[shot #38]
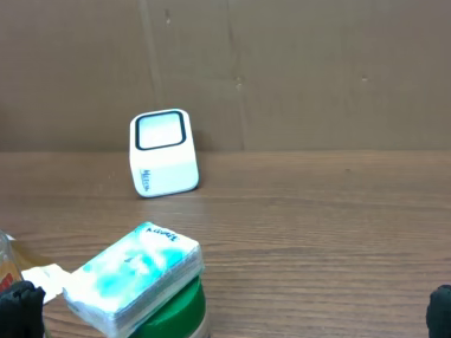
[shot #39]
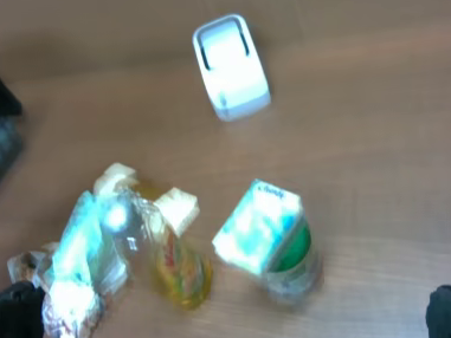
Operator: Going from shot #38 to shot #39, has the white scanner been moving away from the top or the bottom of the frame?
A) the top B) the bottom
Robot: B
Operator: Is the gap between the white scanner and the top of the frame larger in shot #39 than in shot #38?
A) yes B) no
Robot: B
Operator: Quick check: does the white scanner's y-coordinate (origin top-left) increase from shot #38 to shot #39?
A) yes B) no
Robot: B
